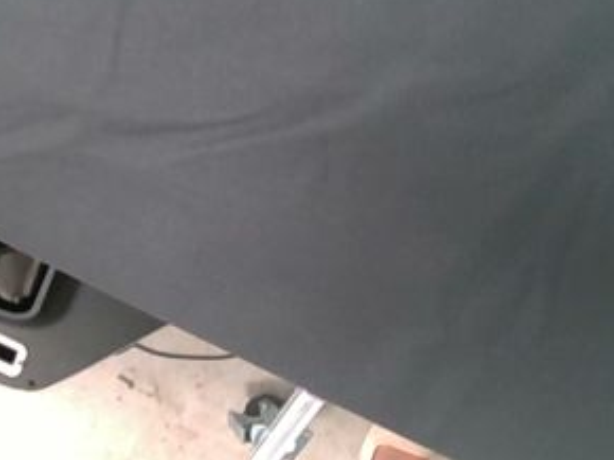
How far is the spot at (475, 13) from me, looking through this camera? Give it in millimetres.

237

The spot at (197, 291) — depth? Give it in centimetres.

29.0

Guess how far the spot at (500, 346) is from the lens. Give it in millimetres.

287

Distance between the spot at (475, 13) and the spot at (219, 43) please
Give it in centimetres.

7.5

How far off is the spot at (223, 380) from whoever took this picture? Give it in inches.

51.7

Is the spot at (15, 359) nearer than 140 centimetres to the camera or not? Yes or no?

Yes.

